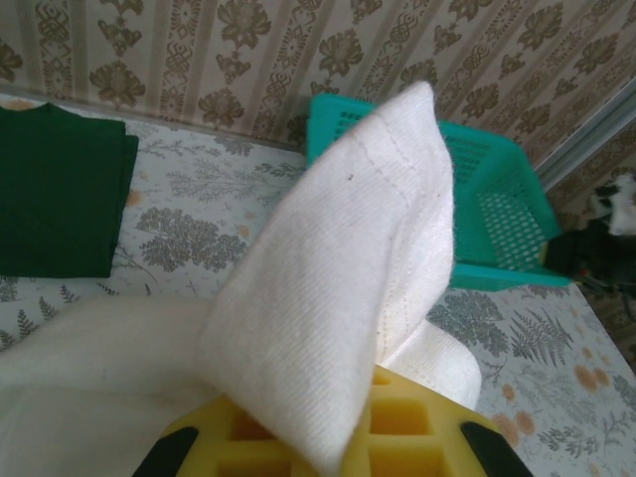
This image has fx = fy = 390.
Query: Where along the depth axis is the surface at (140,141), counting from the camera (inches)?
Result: 20.1 inches
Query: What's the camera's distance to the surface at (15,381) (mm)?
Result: 197 millimetres
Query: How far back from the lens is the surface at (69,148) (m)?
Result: 0.429 metres
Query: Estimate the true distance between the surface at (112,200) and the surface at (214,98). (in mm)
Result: 238 millimetres
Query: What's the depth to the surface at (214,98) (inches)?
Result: 22.5 inches
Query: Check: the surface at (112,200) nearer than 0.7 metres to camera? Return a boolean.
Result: true
